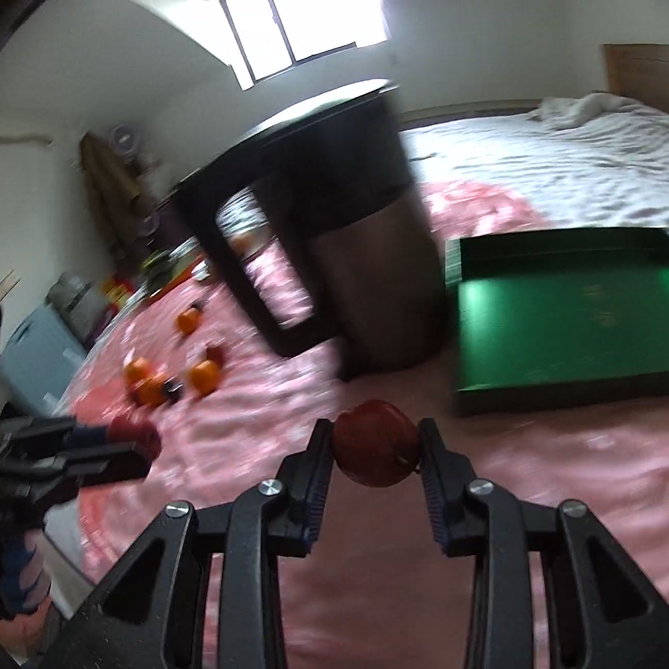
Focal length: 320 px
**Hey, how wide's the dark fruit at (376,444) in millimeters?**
30mm

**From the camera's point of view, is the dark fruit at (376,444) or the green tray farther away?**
the green tray

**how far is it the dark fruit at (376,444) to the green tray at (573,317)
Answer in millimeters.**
250mm

